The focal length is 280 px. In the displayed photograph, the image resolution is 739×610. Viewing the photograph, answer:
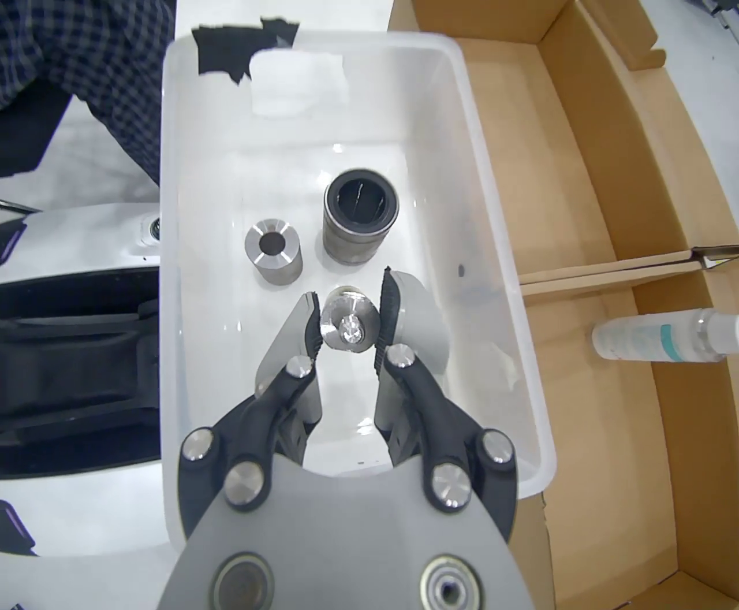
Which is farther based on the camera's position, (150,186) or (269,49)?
(150,186)

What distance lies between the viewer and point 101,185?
0.78 meters

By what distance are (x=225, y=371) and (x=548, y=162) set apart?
0.39 m

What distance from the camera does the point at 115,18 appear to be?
12.83 inches

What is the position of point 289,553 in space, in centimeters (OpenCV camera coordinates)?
(-1.2, 4.7, 4.8)

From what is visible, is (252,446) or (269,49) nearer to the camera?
(252,446)

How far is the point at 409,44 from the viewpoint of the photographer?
7.36 inches

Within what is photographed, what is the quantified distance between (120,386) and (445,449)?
0.62m

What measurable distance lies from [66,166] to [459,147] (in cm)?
115.3

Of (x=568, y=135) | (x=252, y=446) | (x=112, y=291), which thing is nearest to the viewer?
(x=252, y=446)

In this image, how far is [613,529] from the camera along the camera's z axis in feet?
0.76

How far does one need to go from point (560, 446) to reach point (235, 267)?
338mm

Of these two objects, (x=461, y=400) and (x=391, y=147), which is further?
(x=391, y=147)

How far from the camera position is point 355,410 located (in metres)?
0.23

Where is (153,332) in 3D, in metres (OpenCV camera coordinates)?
(-0.389, 0.075, 0.516)

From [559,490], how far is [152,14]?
78.3cm

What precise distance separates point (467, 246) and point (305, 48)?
17.6cm

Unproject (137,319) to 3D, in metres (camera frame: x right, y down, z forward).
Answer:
(-0.426, 0.051, 0.522)

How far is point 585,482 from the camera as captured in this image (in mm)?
238

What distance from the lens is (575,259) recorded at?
0.28 meters

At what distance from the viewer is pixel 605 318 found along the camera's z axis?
270mm

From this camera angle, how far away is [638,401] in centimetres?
25.9

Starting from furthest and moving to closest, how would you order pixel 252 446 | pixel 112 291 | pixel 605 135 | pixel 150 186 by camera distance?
pixel 150 186
pixel 112 291
pixel 605 135
pixel 252 446
